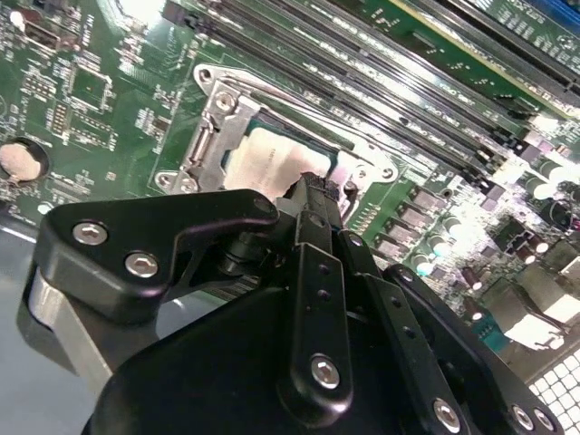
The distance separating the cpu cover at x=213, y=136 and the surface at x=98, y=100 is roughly 0.055 m.
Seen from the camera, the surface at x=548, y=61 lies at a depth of 0.138 m.
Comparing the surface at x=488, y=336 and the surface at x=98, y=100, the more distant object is the surface at x=488, y=336.
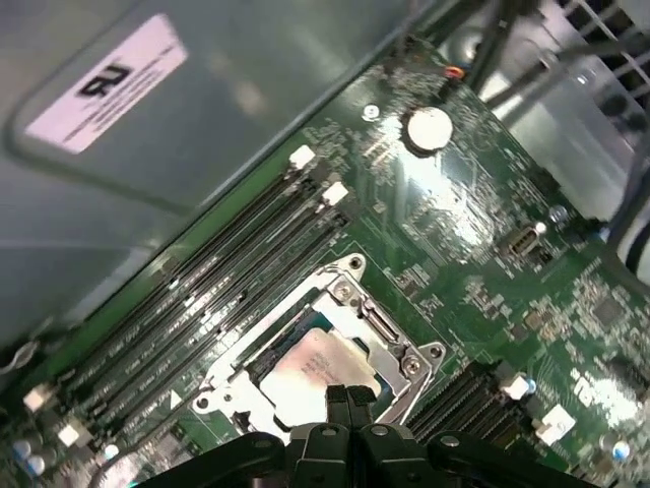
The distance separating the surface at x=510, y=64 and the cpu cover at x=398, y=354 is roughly 0.158 m.
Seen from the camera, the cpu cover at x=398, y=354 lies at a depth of 0.182 m.
